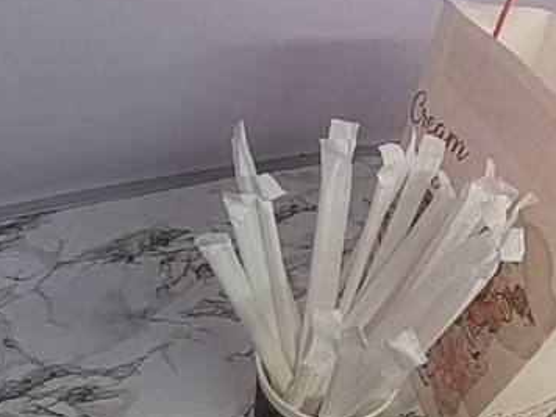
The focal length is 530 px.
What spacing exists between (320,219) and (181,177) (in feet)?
1.053

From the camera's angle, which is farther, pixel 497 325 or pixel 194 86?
pixel 194 86

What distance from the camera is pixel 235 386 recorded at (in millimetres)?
394

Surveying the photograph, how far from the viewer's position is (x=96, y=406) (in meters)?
0.358

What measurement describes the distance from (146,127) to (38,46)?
14.7 centimetres

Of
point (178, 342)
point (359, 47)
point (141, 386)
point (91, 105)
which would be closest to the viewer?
point (141, 386)

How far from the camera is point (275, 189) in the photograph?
239mm

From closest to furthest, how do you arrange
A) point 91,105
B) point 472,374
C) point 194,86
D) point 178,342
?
1. point 472,374
2. point 178,342
3. point 91,105
4. point 194,86

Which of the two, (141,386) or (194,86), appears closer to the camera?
(141,386)

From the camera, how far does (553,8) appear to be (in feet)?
2.258

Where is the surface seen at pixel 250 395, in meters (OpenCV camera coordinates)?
(-0.020, 0.145, 0.390)

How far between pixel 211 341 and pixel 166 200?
6.93 inches

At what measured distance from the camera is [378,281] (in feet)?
0.964

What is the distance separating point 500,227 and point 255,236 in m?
0.114

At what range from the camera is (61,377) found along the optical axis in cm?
37.1

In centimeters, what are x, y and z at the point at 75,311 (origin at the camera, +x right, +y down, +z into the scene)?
(-17.0, 8.8, 41.8)

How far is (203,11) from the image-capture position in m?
0.479

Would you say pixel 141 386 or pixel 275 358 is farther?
pixel 141 386

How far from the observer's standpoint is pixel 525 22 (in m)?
0.366

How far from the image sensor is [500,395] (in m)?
0.312

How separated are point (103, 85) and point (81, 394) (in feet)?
0.947

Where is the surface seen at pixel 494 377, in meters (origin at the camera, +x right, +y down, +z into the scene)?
(0.143, 0.109, 0.315)

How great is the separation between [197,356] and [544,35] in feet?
1.263
